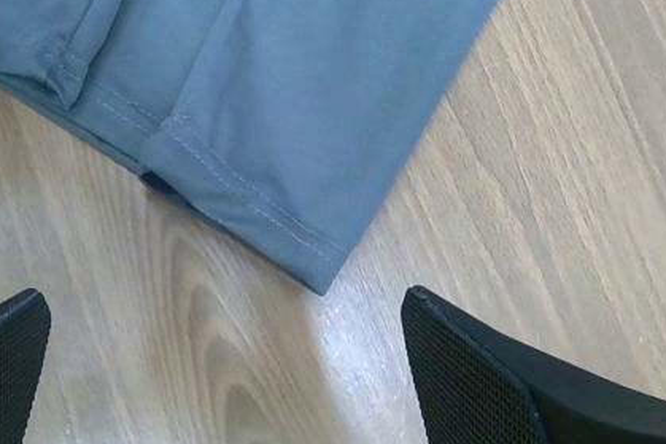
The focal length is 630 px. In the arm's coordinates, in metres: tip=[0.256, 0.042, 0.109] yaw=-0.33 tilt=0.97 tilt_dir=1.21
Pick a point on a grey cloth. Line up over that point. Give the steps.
Grey cloth: pixel (250, 15)
Where the gripper would land: (221, 295)
Gap right in the image: about 0.013 m
Gap up in the image: about 0.113 m
Image right, in the arm's axes = (cos(yaw), sin(yaw)) = (cos(-0.33), sin(-0.33)) = (0.946, -0.324)
Image up, in the arm's axes = (-sin(yaw), cos(yaw)) = (0.324, 0.946)
Move = gap right * image right + gap up * image up = 0.013 * (0.946, -0.324) + 0.113 * (0.324, 0.946) = (0.049, 0.103) m
Goal = tip + move = (0.256, 0.042) + (0.049, 0.103) = (0.305, 0.145) m
Length of the move = sqrt(0.049^2 + 0.103^2) = 0.114 m
Lined up before moving (within 0.02 m)? 0.114 >= 0.02, so no
